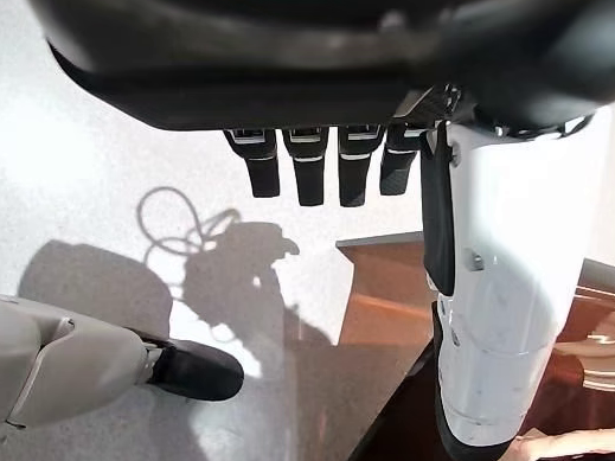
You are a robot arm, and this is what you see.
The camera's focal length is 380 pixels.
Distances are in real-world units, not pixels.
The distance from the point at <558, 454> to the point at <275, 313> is 42.0 cm.
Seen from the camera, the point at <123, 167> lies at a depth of 53.8 cm.
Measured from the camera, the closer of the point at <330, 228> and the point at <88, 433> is the point at <88, 433>.
